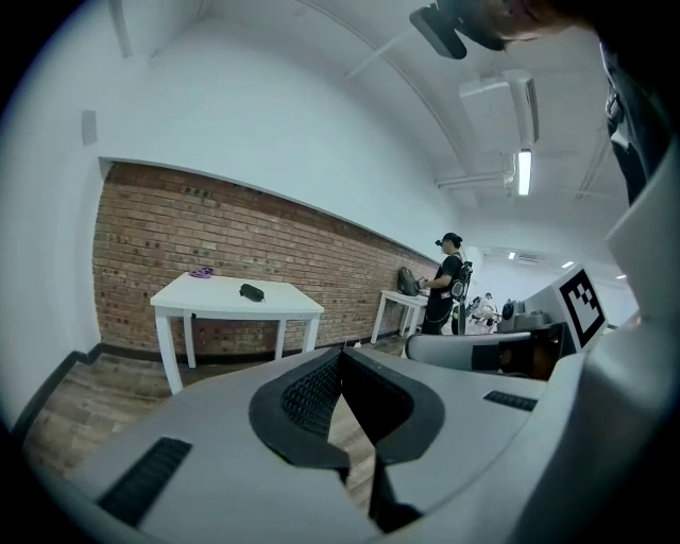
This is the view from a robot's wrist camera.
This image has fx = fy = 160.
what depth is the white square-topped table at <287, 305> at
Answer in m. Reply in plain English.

It's 0.81 m away.

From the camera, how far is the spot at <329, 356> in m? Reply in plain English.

About 0.09 m from the camera.

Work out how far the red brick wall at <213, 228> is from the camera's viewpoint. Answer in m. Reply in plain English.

It's about 0.96 m away.

